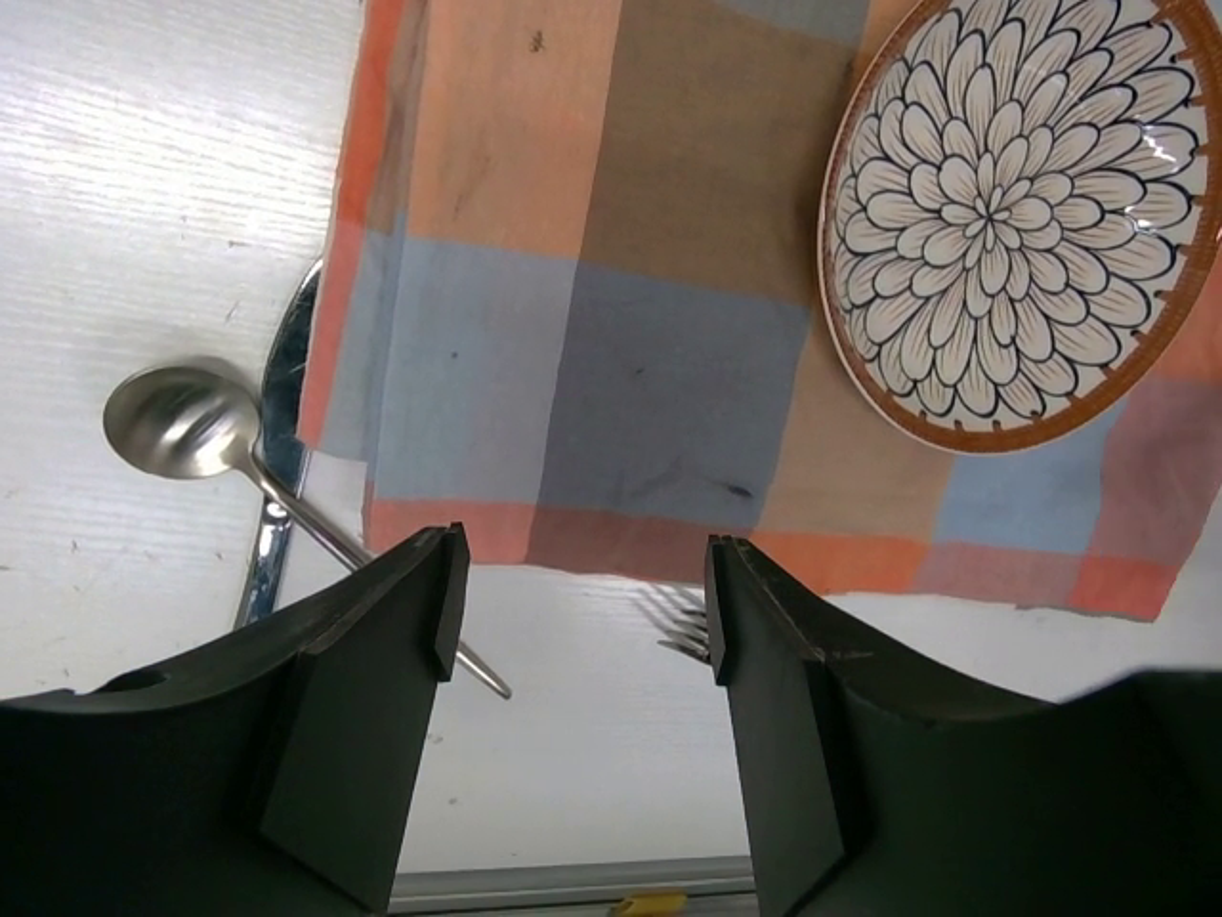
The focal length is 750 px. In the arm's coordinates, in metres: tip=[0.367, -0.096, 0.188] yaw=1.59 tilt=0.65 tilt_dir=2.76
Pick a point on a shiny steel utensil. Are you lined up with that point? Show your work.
Shiny steel utensil: at (176, 421)
Spot straight below the gripper: (481, 391)
Offset right in the image ≈ -0.110 m
Offset up in the image ≈ -0.003 m
Image right, in the arm's axes = (cos(yaw), sin(yaw)) = (cos(1.59), sin(1.59)) = (-0.019, 1.000)
Image up, in the arm's axes = (-sin(yaw), cos(yaw)) = (-1.000, -0.019)
Move = offset right × image right + offset up × image up = -0.110 × (-0.019, 1.000) + (-0.003) × (-1.000, -0.019) = (0.005, -0.110) m
New position = tip + move = (0.367, -0.096) + (0.005, -0.110) = (0.372, -0.206) m
Length of the move = √(0.005² + (-0.110)²) = 0.110 m
Lined up (within 0.02 m)? 0.110 ≥ 0.02, so no
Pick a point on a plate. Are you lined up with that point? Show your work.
Plate: at (1020, 209)
Spot straight below the gripper: (481, 391)
Offset right in the image ≈ 0.245 m
Offset up in the image ≈ 0.075 m
Image right, in the arm's axes = (cos(yaw), sin(yaw)) = (cos(1.59), sin(1.59)) = (-0.019, 1.000)
Image up, in the arm's axes = (-sin(yaw), cos(yaw)) = (-1.000, -0.019)
Move = offset right × image right + offset up × image up = 0.245 × (-0.019, 1.000) + 0.075 × (-1.000, -0.019) = (-0.080, 0.244) m
New position = tip + move = (0.367, -0.096) + (-0.080, 0.244) = (0.287, 0.148) m
Length of the move = √((-0.080)² + 0.244²) = 0.257 m
Lined up (within 0.02 m)? 0.257 ≥ 0.02, so no
